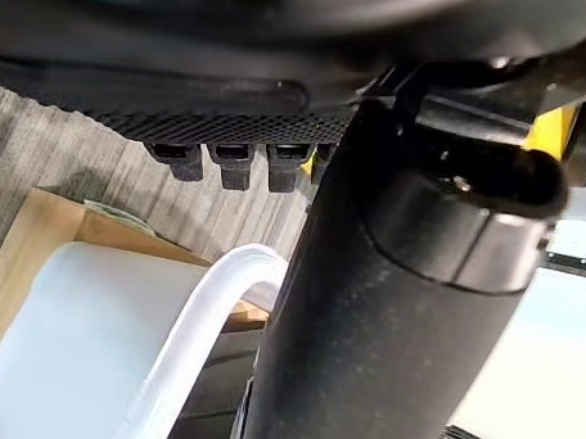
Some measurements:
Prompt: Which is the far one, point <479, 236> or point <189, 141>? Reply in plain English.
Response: Point <189, 141> is further away.

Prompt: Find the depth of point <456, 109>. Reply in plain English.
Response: It's roughly 6.4 centimeters from the lens.

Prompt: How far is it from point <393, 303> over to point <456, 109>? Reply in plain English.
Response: They're about 3.6 centimeters apart.

